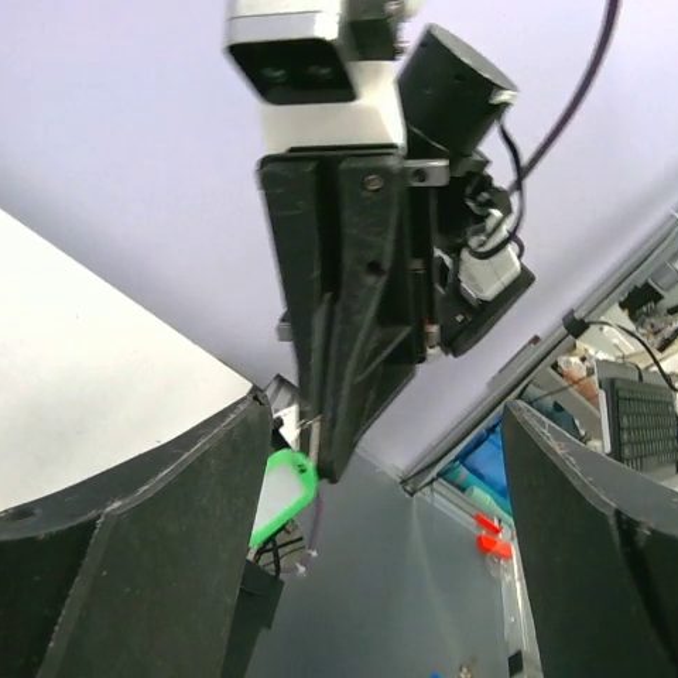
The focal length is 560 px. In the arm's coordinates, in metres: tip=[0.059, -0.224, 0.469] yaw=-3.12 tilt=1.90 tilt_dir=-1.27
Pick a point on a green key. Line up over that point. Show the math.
Green key: at (286, 493)
Where the gripper would land: below the image
Gap right in the image ≈ 0.005 m
Gap up in the image ≈ 0.025 m
Image right, in the arm's axes = (cos(yaw), sin(yaw)) = (cos(-3.12), sin(-3.12)) = (-1.000, -0.022)
Image up, in the arm's axes = (-sin(yaw), cos(yaw)) = (0.022, -1.000)
Move = gap right × image right + gap up × image up = 0.005 × (-1.000, -0.022) + 0.025 × (0.022, -1.000) = (-0.004, -0.025) m
Goal = tip + move = (0.059, -0.224) + (-0.004, -0.025) = (0.055, -0.249) m
Distance to move = √((-0.004)² + (-0.025)²) = 0.025 m
Already lined up (within 0.02 m)? 0.025 ≥ 0.02, so no
